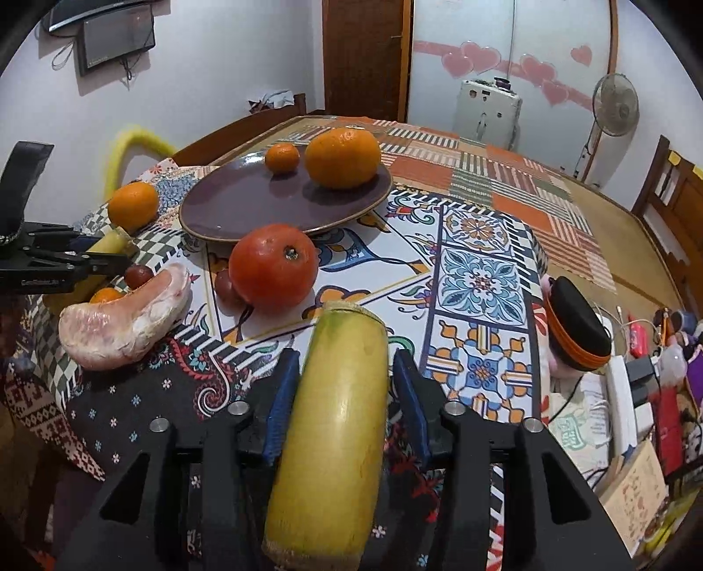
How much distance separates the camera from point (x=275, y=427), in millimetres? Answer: About 72 millimetres
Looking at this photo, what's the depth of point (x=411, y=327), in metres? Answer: About 0.149 metres
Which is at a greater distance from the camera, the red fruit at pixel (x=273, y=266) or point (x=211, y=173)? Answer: Point (x=211, y=173)
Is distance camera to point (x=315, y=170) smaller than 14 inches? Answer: Yes
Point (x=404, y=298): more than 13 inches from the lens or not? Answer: No
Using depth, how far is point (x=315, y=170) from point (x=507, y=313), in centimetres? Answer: About 18.5 centimetres
